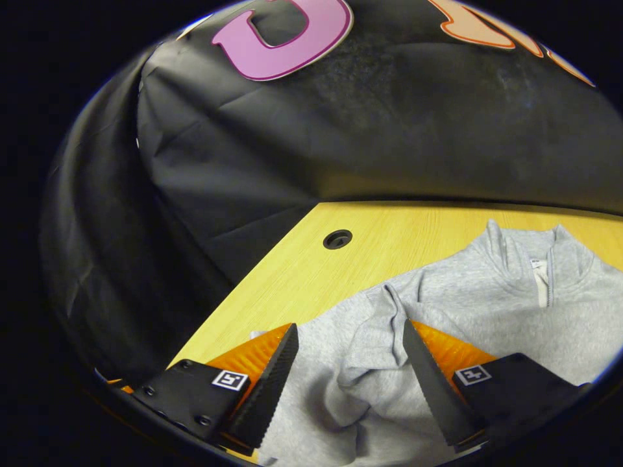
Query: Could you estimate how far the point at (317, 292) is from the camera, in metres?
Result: 0.265
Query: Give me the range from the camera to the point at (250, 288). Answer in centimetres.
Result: 32.2
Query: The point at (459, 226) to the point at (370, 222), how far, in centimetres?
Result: 15.0
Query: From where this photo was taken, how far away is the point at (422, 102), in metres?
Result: 0.209
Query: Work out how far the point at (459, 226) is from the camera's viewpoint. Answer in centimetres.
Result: 25.6
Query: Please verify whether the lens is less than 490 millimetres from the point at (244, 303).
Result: Yes.
